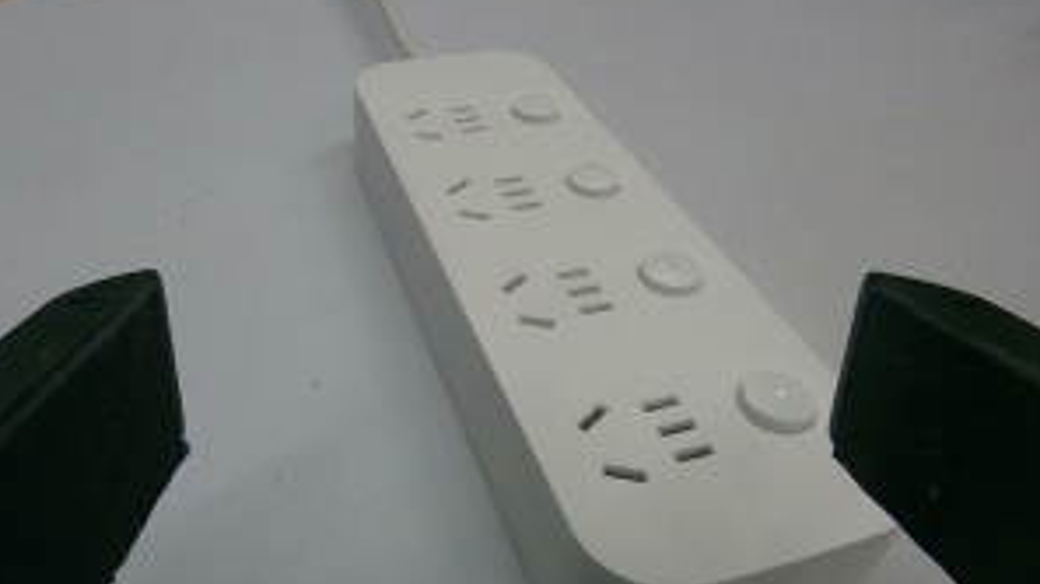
Query: Determine whether the round button at 775,396 is narrower than 1.3 in.
Result: Yes.
